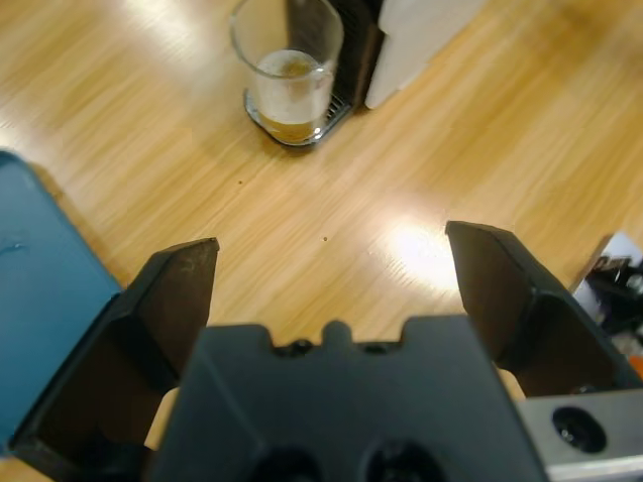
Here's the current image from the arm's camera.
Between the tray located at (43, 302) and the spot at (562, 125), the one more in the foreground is the tray located at (43, 302).
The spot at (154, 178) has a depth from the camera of 0.288 metres.
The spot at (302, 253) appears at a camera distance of 0.284 metres.
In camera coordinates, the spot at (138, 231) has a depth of 0.278 metres.
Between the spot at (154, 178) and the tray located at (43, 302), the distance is 0.145 metres.
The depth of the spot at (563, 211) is 0.309 metres.
